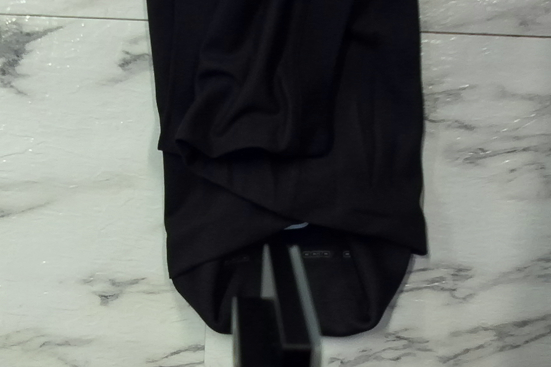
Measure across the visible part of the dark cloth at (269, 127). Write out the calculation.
Actual span ≈ 18.6 cm
Opposite edges: (160, 132), (422, 122)
Span in the image = √((422 - 160)² + (132 - 122)²) = 262 px
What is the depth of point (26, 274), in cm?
49.9
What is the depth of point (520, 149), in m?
0.483
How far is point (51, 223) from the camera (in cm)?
48.9
